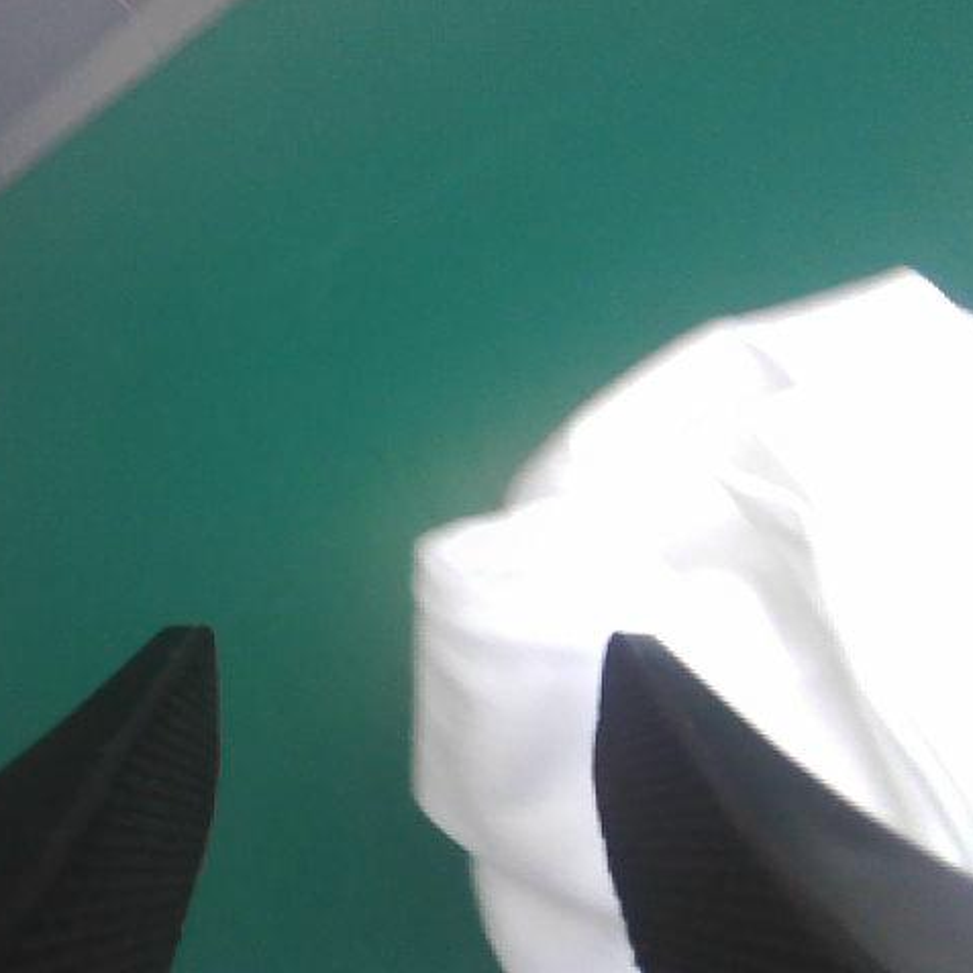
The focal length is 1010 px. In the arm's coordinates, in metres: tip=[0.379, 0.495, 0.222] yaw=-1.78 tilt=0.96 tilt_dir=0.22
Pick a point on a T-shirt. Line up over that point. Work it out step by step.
T-shirt: pixel (765, 547)
Going straight down, the gripper lands at: (695, 820)
Gap right in the picture ≈ 0.025 m
Gap up in the picture ≈ 0.056 m
Picture right, in the arm's axes = (cos(yaw), sin(yaw)) = (cos(-1.78), sin(-1.78)) = (-0.208, -0.978)
Picture up, in the arm's axes = (-sin(yaw), cos(yaw)) = (0.978, -0.208)
Move = gap right · picture right + gap up · picture up = 0.025 · (-0.208, -0.978) + 0.056 · (0.978, -0.208) = (0.050, -0.036) m
New position = tip + move = (0.379, 0.495) + (0.050, -0.036) = (0.429, 0.459) m
Distance to move = √(0.050² + (-0.036)²) = 0.062 m
Lined up to begin with (within 0.02 m)? 0.062 ≥ 0.02, so no
